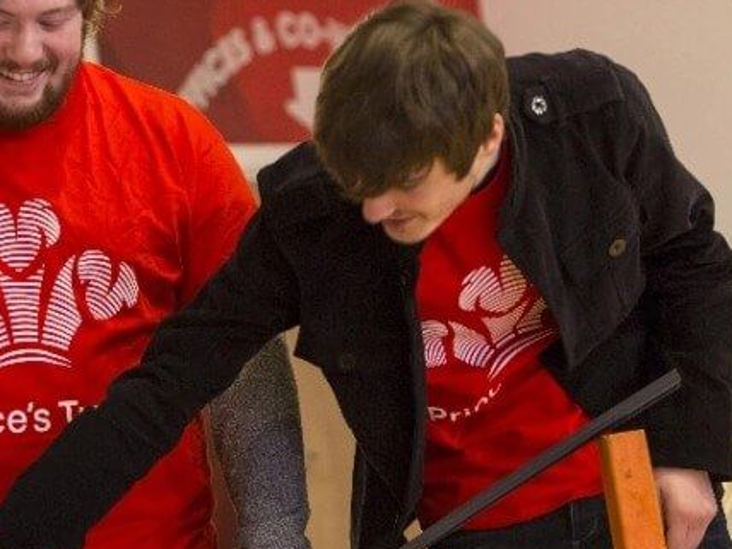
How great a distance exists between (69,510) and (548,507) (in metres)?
0.53

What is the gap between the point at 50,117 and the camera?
7.93ft

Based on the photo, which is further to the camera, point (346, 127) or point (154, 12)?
point (154, 12)

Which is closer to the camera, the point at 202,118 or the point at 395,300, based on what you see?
the point at 395,300

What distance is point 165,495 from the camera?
8.03 feet

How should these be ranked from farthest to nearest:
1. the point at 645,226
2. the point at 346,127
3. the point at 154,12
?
the point at 154,12
the point at 645,226
the point at 346,127

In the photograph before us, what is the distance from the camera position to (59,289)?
7.85ft

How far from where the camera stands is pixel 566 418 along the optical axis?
238cm

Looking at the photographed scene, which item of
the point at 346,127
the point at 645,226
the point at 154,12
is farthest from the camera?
the point at 154,12

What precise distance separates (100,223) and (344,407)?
14.2 inches

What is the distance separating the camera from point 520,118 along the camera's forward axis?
2213mm

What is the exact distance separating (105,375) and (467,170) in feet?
1.93

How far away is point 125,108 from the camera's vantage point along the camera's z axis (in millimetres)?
2522

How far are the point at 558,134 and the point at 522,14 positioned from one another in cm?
587

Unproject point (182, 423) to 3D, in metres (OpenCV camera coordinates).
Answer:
(-0.19, 0.16, 2.25)

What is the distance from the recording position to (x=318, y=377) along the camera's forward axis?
4.73 m

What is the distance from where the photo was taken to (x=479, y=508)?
6.80 feet

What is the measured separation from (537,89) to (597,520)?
48 centimetres

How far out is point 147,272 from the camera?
8.06ft

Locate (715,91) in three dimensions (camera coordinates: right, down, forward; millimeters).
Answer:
(1235, -649, 7695)

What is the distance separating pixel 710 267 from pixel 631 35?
217 inches

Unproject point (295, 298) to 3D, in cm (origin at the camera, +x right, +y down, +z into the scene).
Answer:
(-8, 3, 228)

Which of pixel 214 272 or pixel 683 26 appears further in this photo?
pixel 683 26
